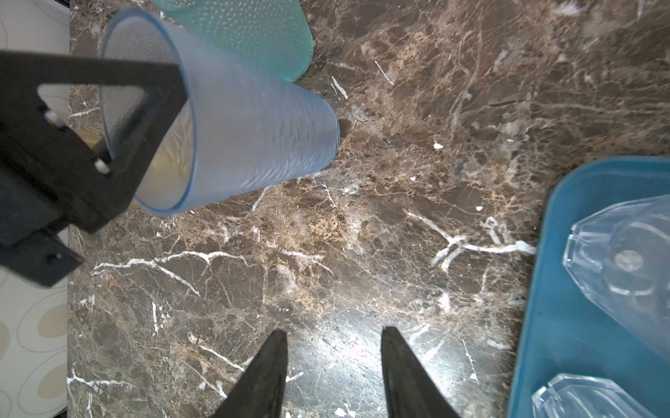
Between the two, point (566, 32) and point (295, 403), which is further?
point (295, 403)

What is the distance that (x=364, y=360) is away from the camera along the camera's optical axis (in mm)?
222

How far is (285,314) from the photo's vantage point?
0.824ft

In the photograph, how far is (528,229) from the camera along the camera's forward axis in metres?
0.18

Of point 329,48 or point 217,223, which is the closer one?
point 329,48

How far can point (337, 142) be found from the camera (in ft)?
0.73

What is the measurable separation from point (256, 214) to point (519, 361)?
0.841 feet

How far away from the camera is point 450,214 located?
7.63 inches

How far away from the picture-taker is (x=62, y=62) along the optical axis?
8.9cm

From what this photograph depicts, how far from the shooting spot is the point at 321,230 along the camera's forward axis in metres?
0.23

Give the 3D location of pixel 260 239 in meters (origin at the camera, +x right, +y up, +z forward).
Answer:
(-0.081, -0.033, 0.260)

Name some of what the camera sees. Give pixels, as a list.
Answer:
- tall frosted blue glass (253, 134)

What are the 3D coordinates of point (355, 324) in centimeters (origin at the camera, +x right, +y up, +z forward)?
(2.1, -10.4, 22.4)

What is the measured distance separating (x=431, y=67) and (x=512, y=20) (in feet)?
0.20

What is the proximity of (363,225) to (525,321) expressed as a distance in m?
0.14

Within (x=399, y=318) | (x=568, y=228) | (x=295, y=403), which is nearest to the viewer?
(x=568, y=228)

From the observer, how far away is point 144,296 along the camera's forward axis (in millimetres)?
332

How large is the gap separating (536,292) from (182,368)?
15.72 inches
